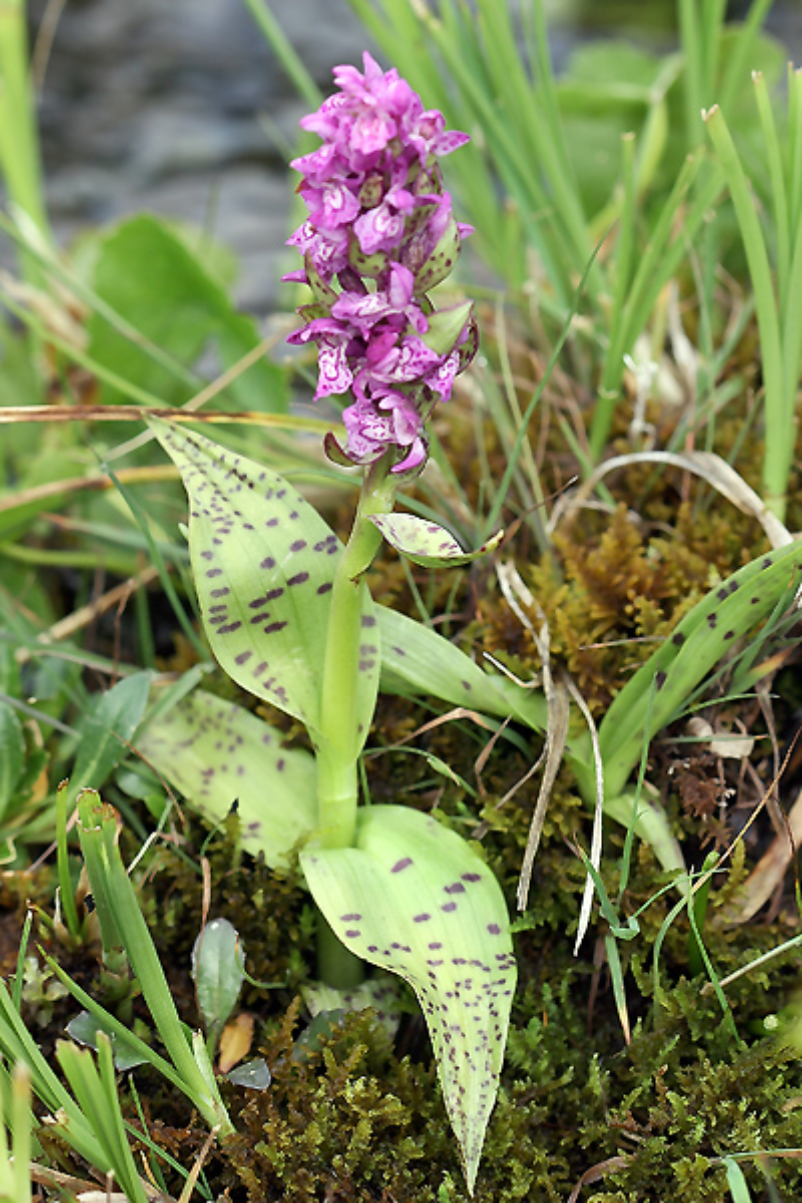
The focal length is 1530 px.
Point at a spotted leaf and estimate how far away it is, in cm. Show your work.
Position in the image: (430, 947)
Edges: (369, 807), (474, 1179)
Span in pixels = sqrt((474 - 369)^2 + (1179 - 807)^2) = 387 px
True span: about 5.5 cm
Depth = focal length * true span / span in pixels = 1530 * 5.5 / 387 = 21.7 cm
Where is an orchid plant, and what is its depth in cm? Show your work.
Position in the image: (333, 608)
Edges: (341, 71), (470, 1185)
Span in pixels = sqrt((470 - 341)^2 + (1185 - 71)^2) = 1121 px
True span: about 16.0 cm
Depth = focal length * true span / span in pixels = 1530 * 16.0 / 1121 = 21.8 cm
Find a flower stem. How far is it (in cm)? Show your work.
Position in the image: (345, 664)
Edges: (329, 845), (373, 464)
Span in pixels = sqrt((373 - 329)^2 + (845 - 464)^2) = 384 px
True span: about 5.6 cm
Depth = focal length * true span / span in pixels = 1530 * 5.6 / 384 = 22.3 cm
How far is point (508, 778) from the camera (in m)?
0.253
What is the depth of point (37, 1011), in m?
0.231
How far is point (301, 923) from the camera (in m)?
0.240
